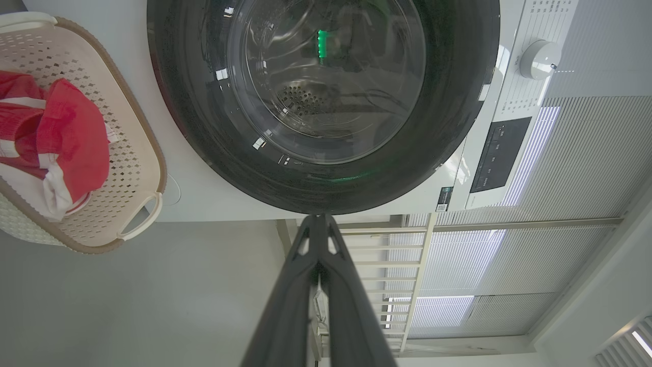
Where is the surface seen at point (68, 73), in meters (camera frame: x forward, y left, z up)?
(0.351, 0.382, 0.153)

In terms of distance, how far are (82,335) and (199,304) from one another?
359 mm

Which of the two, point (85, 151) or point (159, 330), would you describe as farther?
point (159, 330)

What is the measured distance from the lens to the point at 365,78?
0.403 meters

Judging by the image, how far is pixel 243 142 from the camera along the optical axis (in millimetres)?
412

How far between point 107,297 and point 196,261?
282mm

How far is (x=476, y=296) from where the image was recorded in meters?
2.179

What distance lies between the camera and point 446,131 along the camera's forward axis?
0.382 m

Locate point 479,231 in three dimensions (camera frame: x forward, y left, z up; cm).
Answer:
(171.9, -107.0, -38.2)

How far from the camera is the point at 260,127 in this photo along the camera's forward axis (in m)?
0.441

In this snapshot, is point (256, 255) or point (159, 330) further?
point (256, 255)

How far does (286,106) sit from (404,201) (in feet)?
0.967

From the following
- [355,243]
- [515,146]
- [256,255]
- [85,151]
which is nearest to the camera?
[85,151]

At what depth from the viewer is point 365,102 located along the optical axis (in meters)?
0.416

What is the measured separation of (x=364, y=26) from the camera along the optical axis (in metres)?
0.374

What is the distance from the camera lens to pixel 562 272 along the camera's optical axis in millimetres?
1966

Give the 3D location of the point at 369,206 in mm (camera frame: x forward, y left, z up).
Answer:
(447, -78, -54)

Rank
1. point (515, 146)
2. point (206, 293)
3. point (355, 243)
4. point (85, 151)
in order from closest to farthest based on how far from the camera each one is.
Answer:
point (85, 151)
point (515, 146)
point (206, 293)
point (355, 243)

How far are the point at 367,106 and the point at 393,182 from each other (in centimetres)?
13.6

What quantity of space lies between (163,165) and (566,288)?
10.066 feet

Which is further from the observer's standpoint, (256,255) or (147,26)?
(256,255)

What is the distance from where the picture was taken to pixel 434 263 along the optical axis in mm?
1929

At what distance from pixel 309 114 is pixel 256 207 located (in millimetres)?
227
